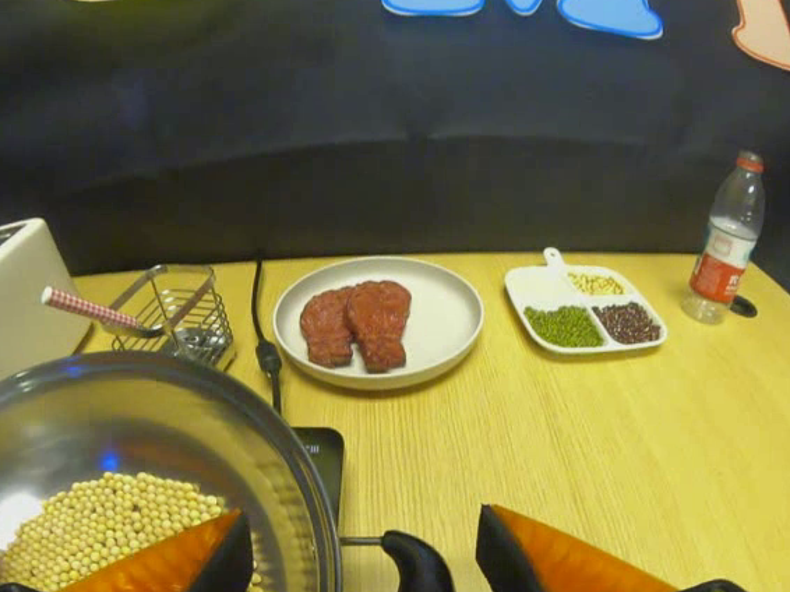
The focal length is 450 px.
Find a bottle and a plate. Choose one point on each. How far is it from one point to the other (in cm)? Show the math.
Bottle: at (713, 267), depth ≈ 38.0 cm
Plate: at (441, 334), depth ≈ 43.3 cm
Offset across the image ≈ 32.1 cm
Depth offset = 43.3 - 38.0 = 5.3 cm
Straight-line distance = sqrt(offset across the image^2 + depth offset^2) = sqrt(32.1^2 + 5.3^2) = 32.5 cm
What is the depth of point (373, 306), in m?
0.442
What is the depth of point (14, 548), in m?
0.185
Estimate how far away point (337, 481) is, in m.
0.247
